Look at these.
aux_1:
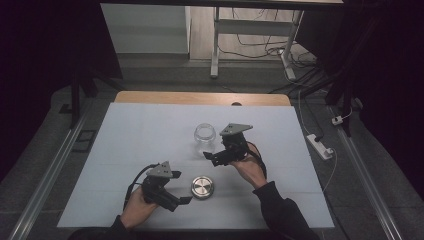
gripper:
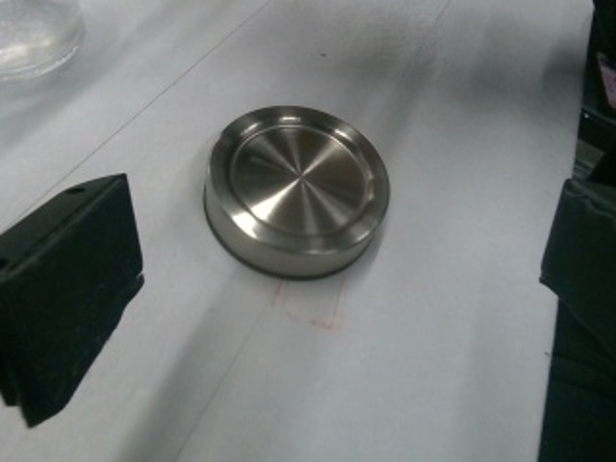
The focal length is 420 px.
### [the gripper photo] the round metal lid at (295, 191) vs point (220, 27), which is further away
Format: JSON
{"value": "point (220, 27)"}

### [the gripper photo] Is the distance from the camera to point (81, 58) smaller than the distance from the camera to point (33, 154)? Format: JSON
{"value": false}

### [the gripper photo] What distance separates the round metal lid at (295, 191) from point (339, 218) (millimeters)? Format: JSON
{"value_mm": 20}

